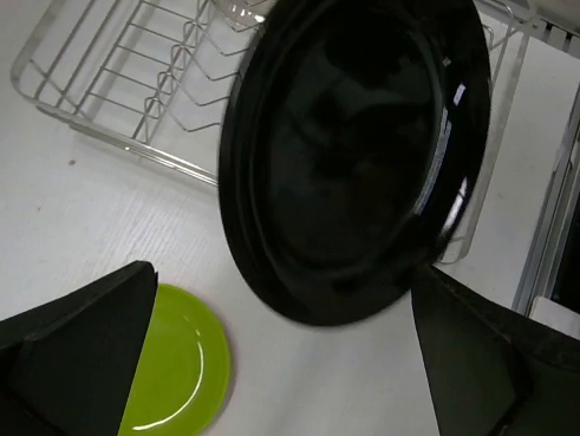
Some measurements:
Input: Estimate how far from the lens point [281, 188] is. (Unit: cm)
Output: 18.2
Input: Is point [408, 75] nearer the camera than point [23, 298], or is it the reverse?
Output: point [408, 75]
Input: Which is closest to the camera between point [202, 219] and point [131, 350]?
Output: point [131, 350]
